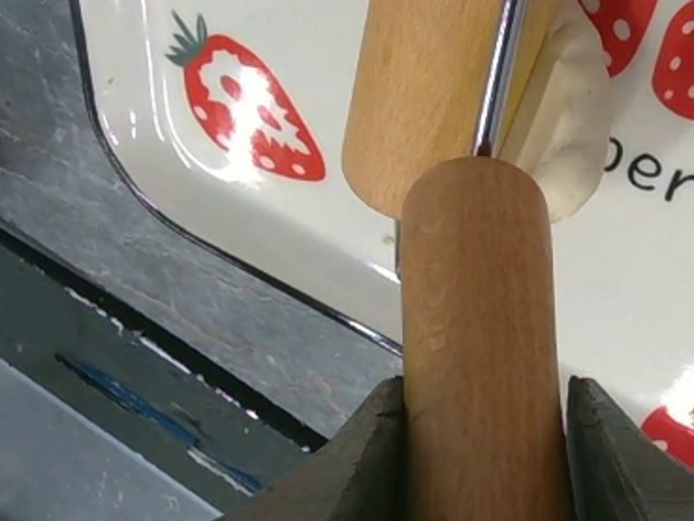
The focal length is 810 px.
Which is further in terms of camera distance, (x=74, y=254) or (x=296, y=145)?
(x=74, y=254)

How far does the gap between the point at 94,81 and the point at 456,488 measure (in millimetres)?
253

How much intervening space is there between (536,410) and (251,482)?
0.359 meters

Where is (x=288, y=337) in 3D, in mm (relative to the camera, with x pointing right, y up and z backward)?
(-23, -34, -360)

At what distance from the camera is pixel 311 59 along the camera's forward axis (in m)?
0.258

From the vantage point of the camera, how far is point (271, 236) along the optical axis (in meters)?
0.316

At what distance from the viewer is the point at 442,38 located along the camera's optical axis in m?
0.173

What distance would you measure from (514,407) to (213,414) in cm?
33.6

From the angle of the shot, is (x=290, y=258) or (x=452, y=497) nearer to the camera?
(x=452, y=497)

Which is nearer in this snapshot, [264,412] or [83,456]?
[264,412]

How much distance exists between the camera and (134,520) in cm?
59.7

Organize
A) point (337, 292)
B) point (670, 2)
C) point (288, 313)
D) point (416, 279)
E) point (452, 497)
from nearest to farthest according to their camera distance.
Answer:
point (452, 497) < point (416, 279) < point (670, 2) < point (337, 292) < point (288, 313)

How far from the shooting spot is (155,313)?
1.367 ft

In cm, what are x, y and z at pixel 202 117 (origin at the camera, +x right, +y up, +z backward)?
(-4.9, 5.0, -30.3)

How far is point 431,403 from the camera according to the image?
0.126 metres

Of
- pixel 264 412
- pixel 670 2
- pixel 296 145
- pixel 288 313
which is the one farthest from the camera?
pixel 264 412

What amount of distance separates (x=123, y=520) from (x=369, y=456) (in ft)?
1.819

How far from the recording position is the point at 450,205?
149 mm

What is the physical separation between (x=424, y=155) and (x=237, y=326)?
0.662ft

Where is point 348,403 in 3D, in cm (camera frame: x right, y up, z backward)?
(0.2, -6.3, -36.3)

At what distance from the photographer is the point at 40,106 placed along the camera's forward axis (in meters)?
0.368

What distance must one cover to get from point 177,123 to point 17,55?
87mm

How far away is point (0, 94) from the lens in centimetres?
38.0
